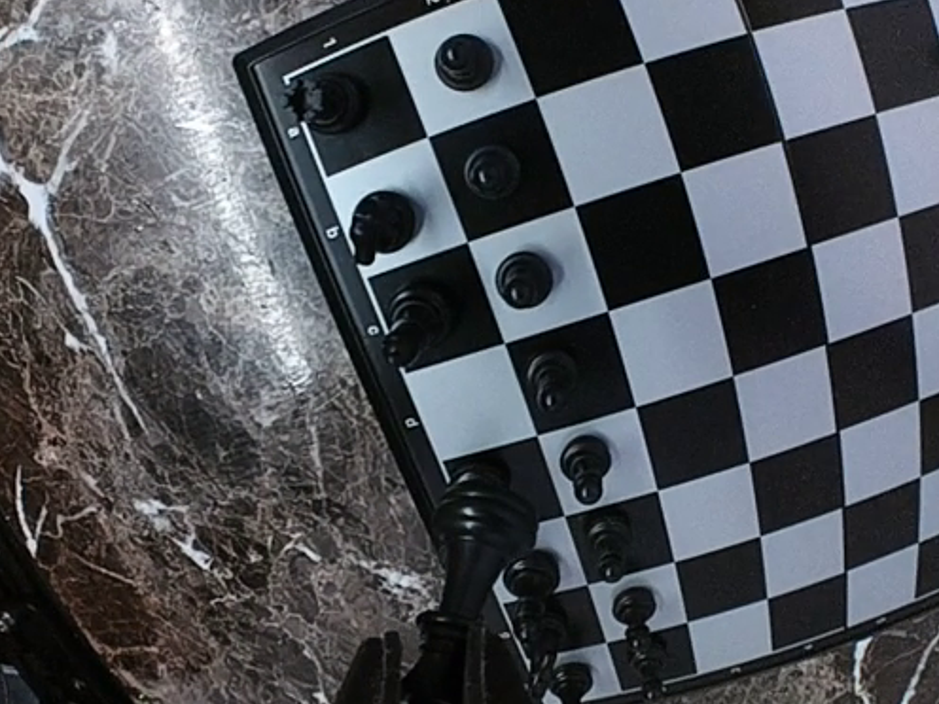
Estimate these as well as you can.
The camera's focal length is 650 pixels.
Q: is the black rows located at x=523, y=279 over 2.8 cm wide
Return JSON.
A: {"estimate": false}
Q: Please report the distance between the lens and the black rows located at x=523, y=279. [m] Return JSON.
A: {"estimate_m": 0.174}
